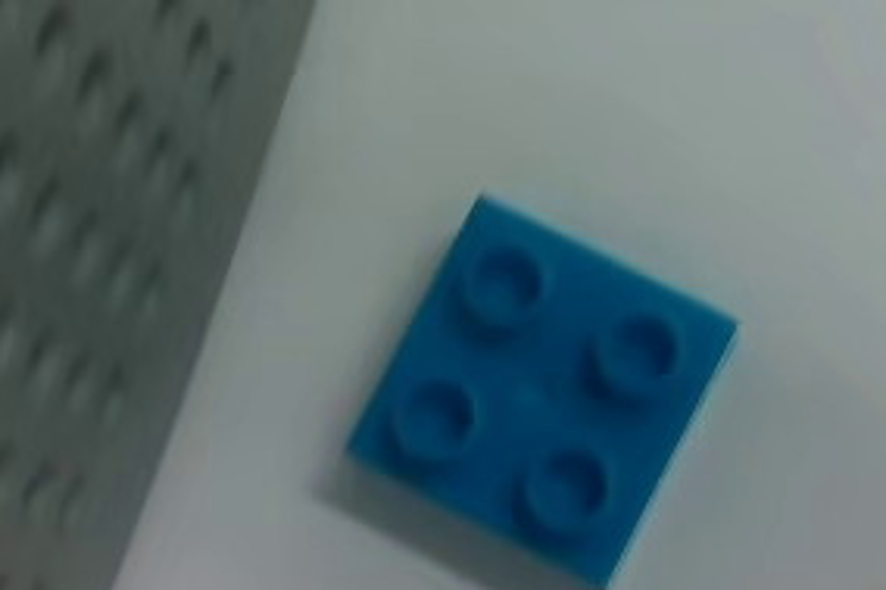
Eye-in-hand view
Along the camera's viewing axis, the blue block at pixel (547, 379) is 8 inches out.
